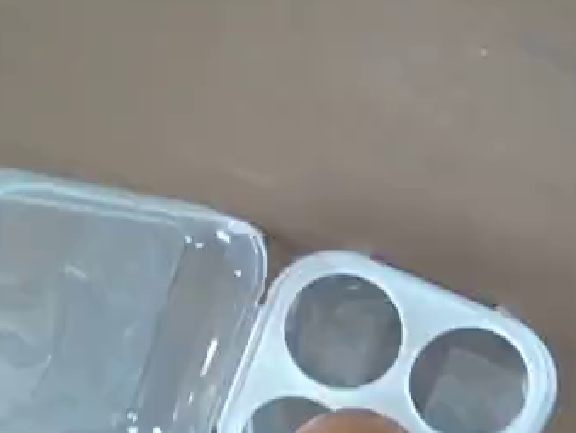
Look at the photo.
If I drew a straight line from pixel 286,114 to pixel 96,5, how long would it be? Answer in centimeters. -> Approx. 8.2 centimetres.
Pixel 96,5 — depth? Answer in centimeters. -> Approx. 26.6 centimetres.
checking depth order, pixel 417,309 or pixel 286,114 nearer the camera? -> Pixel 417,309.
